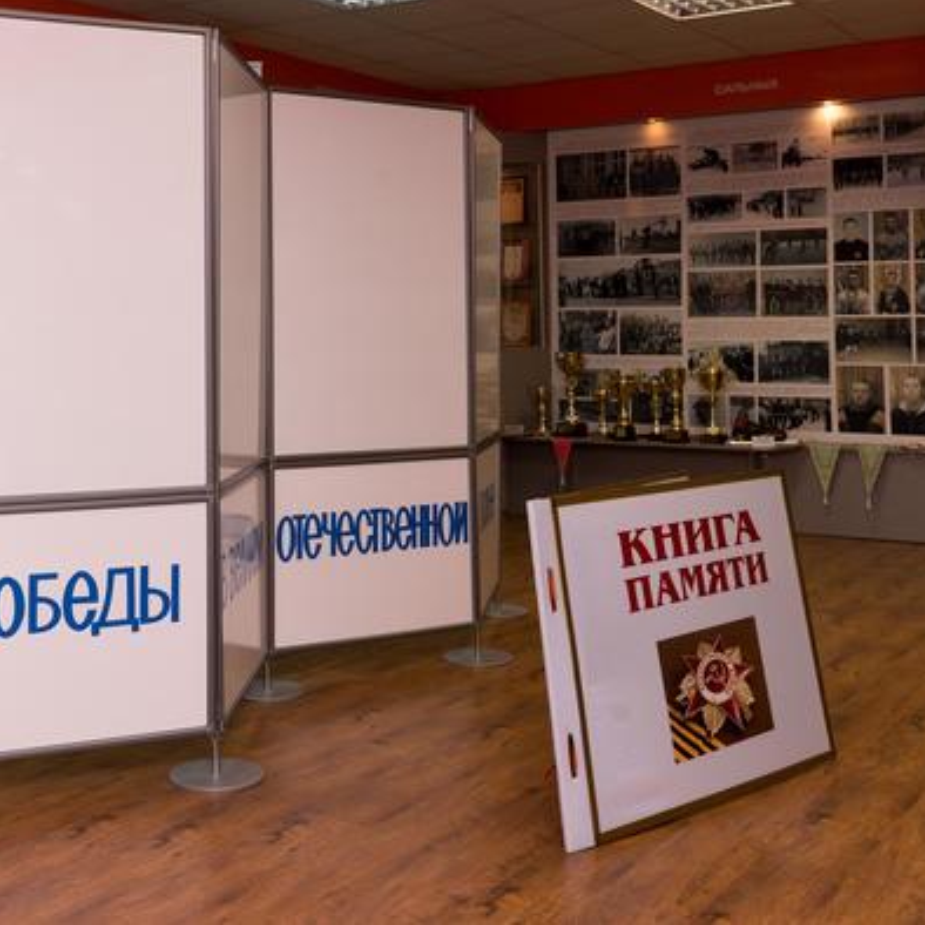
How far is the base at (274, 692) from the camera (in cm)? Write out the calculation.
Opposite edges: (246, 690), (305, 690)
Real size ≈ 18.8 cm
Size in pixels = 305 - 246 = 59 px
Focal length ≈ 1280 px
Distance = focal length * real size / size in pixels = 1280 * 18.8 / 59 = 407.9 cm
